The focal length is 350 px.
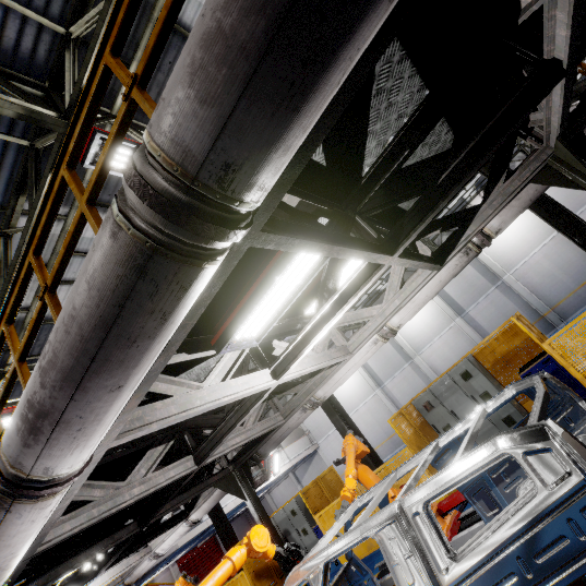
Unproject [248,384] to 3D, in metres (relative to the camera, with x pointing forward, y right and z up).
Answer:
(3.92, -0.49, -1.00)

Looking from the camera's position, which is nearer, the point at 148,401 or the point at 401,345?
the point at 148,401

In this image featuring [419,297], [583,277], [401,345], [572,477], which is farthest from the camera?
[401,345]

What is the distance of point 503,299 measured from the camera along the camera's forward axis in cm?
2139

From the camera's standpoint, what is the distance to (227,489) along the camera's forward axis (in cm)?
705

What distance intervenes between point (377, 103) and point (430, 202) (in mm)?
983

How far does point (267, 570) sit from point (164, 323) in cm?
1481

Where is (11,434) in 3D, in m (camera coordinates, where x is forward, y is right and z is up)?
(1.98, -1.51, -0.76)

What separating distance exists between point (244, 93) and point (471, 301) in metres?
24.6

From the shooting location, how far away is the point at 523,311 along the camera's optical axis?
20.8m

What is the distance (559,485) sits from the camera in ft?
6.21

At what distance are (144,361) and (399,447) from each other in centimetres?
2767

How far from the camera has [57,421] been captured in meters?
1.82

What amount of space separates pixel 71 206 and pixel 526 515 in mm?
8483

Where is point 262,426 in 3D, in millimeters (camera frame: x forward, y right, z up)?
(6304, -526, -2346)

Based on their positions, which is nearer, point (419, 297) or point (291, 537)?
point (419, 297)

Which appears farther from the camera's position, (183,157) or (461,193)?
(461,193)

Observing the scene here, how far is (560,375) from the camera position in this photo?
7420 millimetres

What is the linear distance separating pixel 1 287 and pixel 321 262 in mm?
6653

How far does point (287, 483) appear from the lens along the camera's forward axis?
32.2 metres

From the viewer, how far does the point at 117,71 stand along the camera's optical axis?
98.5 inches

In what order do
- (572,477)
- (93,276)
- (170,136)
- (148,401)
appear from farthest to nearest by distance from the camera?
(148,401) > (572,477) > (93,276) > (170,136)

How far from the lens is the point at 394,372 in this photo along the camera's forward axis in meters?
25.7
